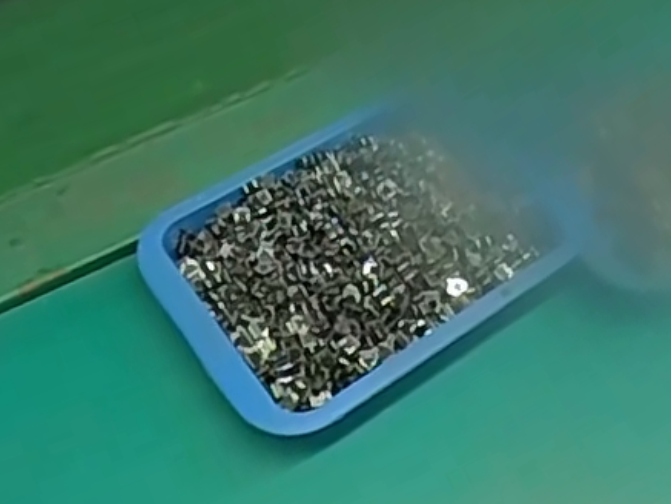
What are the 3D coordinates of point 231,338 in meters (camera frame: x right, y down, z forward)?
(-0.039, 0.032, 0.340)

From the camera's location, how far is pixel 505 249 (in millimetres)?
362

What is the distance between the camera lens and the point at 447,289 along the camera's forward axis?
34.6cm

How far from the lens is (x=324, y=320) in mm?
338

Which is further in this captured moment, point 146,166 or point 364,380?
point 146,166

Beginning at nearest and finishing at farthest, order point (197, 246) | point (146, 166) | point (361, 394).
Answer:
point (361, 394) < point (197, 246) < point (146, 166)

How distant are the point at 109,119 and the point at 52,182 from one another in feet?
0.162

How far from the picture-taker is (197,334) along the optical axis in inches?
13.45

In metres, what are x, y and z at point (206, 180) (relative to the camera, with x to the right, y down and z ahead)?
(-0.056, -0.031, 0.399)

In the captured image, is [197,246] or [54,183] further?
[54,183]

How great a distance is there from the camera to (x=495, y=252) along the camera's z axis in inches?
14.15

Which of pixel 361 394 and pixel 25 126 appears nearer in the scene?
pixel 361 394

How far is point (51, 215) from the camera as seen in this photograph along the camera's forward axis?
1.306 ft

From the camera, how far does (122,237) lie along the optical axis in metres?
0.390

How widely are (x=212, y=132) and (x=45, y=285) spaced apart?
0.102 m

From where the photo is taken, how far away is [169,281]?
0.357 m

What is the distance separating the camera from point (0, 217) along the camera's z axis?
15.84 inches

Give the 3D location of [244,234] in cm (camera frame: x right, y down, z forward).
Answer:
(-3.6, -0.7, 36.6)

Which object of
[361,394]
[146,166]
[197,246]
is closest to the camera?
[361,394]

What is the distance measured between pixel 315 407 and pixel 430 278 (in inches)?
2.62

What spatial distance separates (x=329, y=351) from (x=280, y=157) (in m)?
0.103

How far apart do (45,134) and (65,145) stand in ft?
0.041

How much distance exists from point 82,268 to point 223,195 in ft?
0.217
